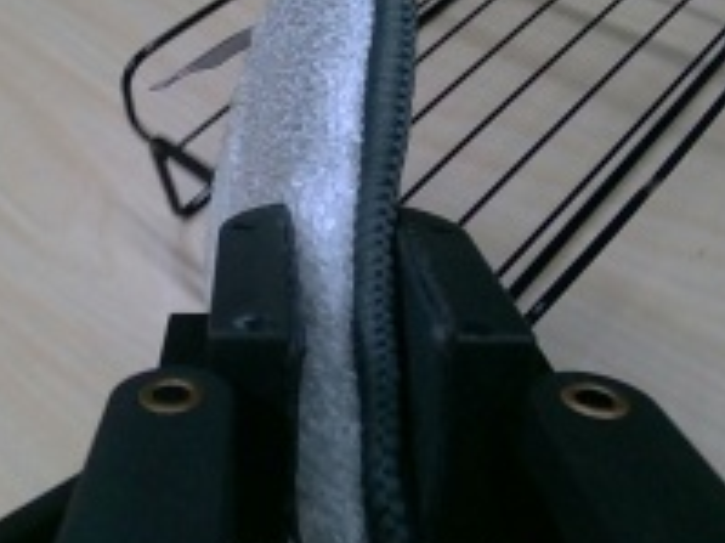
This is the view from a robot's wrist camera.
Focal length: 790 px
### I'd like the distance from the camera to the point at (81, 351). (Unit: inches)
9.6 inches

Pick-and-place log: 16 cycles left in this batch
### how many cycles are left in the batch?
16 cycles

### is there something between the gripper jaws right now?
Yes, a fuzzy grey item with a dark edge

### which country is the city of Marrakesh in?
Marrakesh is in Morocco.

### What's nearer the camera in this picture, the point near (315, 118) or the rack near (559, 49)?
The point near (315, 118)

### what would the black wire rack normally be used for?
A wire rack like that is normally used to hold or organise items.

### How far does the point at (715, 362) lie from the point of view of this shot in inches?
9.6 inches

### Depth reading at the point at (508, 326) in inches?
3.1 inches

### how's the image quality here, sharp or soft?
Soft and a bit grainy

